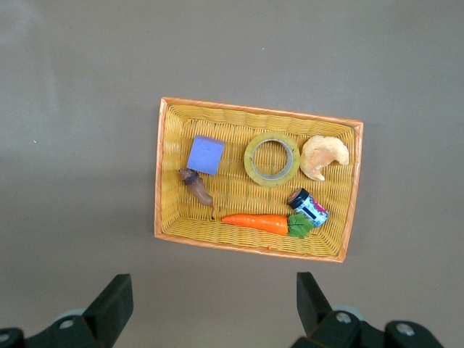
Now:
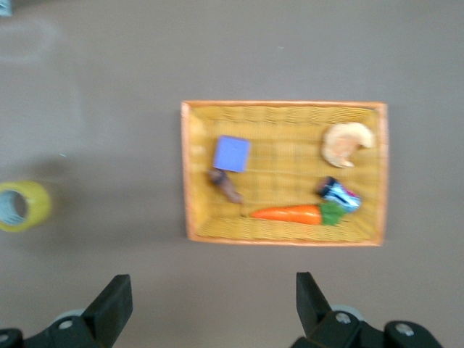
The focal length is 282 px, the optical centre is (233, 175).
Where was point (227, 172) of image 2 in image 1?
[200, 173]
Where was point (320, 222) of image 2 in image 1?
[287, 233]
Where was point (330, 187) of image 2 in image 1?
[302, 199]
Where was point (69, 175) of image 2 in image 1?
[39, 159]
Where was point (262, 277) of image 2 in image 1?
[226, 281]
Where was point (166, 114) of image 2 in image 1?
[144, 108]
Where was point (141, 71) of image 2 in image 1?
[122, 60]
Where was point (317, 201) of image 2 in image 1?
[287, 211]
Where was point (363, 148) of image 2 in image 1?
[337, 164]
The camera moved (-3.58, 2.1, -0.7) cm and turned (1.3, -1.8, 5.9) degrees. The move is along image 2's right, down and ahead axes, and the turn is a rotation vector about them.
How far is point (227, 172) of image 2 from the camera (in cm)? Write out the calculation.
Same point in image 1: (200, 173)
Lens distortion: small
With the camera's turn undone = (200, 173) rotated by (-1.3, 1.8, -5.9) degrees = (209, 182)
Disparity in x = 209 − 227 = -18 px
Pixels from centre = 209 − 233 = -24 px
Depth = (focal length × move right − pixels from centre × move ahead) / disparity = (282 × (-3.58) − (-24) × (-0.7)) / (-18) = (-1009.56 − 16.8) / (-18) = -1026.36 / (-18) = 57.0 cm
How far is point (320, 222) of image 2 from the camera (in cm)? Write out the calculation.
Same point in image 1: (287, 233)
Lens distortion: small
With the camera's turn undone = (287, 233) rotated by (-1.3, 1.8, -5.9) degrees = (303, 234)
Disparity in x = 303 − 320 = -17 px
Pixels from centre = 303 − 233 = 70 px
Depth = (focal length × move right − pixels from centre × move ahead) / disparity = (282 × (-3.58) − 70 × (-0.7)) / (-17) = (-1009.56 − (-49)) / (-17) = -960.56 / (-17) = 56.5 cm
